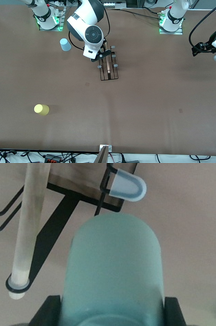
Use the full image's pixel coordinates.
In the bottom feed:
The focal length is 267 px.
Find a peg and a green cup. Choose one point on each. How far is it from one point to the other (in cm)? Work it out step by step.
Peg: pixel (129, 186), depth ≈ 18.9 cm
Green cup: pixel (111, 298), depth ≈ 12.9 cm
Offset in the image plane ≈ 6.0 cm
Depth offset = 18.9 − 12.9 = 6.0 cm
Distance = √(offset in the image plane² + depth offset²) = √(6.0² + 6.0²) = 8.5 cm
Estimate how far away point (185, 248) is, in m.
0.40
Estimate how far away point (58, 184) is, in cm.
36.7
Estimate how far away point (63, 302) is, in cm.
14.4
